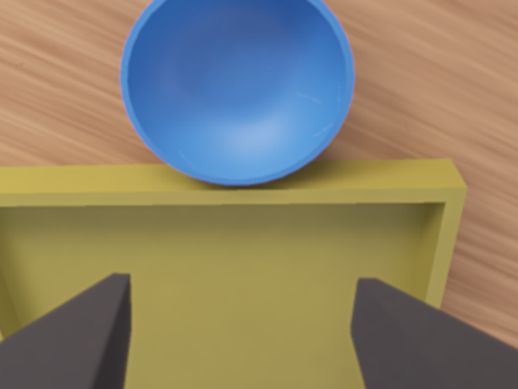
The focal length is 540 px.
Along the approach axis, how far is the bowl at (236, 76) ahead of the jaws? Use inches.
=> Estimated 5.9 in.
